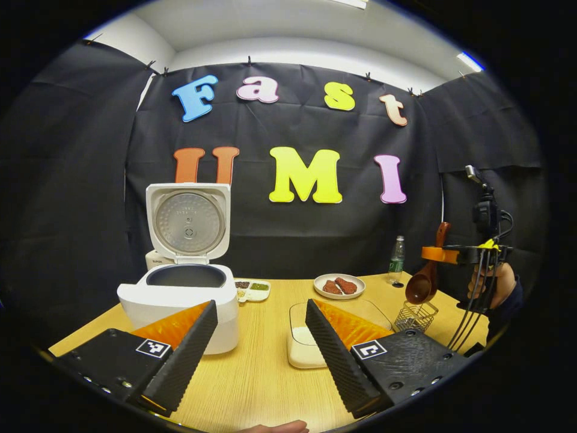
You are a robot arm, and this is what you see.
The range from the camera to the spot at pixel 383,226 is 86.9 centimetres.
Weighing the spot at pixel 129,136 against the spot at pixel 261,82 for camera distance, the nearer is the spot at pixel 129,136.
From the spot at pixel 129,136 to the spot at pixel 261,82 it is 74.5 centimetres.
Seen from the camera, the spot at pixel 357,159 lies at a depth of 85.6 centimetres.
Taking depth into account, the spot at pixel 207,169 and the spot at pixel 274,144 are 33.3 centimetres apart.
The spot at pixel 420,219 has a depth from the camera of 83.5 centimetres.
The camera's distance to the spot at pixel 274,144 comes out to 82.0 centimetres.
